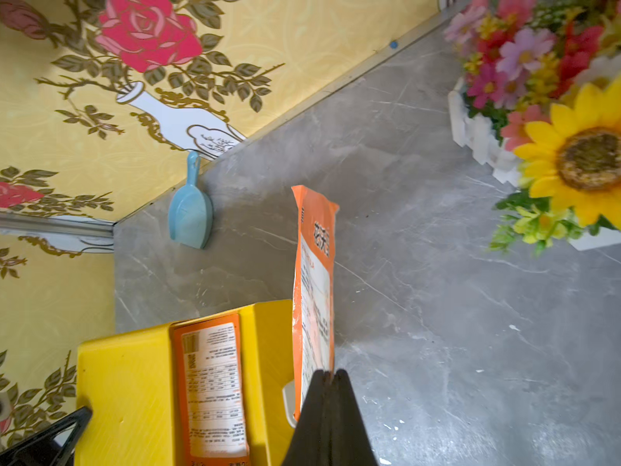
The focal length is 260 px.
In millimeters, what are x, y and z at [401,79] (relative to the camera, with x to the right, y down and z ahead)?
(151, -236, 425)

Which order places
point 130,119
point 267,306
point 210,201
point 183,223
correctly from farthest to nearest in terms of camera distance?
1. point 183,223
2. point 210,201
3. point 130,119
4. point 267,306

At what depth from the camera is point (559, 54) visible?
183 millimetres

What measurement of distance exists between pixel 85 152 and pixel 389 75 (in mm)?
606

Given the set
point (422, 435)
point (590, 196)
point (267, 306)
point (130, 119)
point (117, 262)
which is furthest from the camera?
point (117, 262)

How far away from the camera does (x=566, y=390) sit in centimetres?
28.1

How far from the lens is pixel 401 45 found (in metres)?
0.421

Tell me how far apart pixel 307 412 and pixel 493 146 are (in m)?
0.334

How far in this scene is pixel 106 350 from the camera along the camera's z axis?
1.168 feet

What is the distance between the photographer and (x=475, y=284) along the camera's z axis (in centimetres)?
33.7

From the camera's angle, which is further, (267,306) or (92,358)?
(92,358)

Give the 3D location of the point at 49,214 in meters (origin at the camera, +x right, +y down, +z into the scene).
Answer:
(-0.699, -0.046, 0.745)

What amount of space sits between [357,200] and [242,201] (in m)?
0.262

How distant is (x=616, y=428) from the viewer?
0.258 meters

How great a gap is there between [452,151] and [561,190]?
24.3cm

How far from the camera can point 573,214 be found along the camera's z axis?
6.27 inches

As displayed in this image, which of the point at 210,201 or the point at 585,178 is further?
the point at 210,201

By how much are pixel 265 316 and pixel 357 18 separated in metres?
0.401

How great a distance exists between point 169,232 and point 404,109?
2.003 ft

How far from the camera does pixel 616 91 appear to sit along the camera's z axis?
136 mm

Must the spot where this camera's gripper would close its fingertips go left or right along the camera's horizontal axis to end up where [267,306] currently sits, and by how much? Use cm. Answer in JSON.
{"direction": "left", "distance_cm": 4.8}

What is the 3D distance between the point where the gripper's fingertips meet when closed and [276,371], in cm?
17.4

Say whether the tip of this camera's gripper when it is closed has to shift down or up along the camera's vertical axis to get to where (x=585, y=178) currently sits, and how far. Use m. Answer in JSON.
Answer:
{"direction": "up", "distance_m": 0.081}

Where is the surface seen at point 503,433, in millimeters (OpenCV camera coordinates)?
(236, 228, 305)

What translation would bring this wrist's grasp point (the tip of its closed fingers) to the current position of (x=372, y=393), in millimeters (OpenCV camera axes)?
(89, 173, 294)

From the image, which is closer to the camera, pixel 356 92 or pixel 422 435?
pixel 422 435

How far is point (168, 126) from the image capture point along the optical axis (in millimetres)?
523
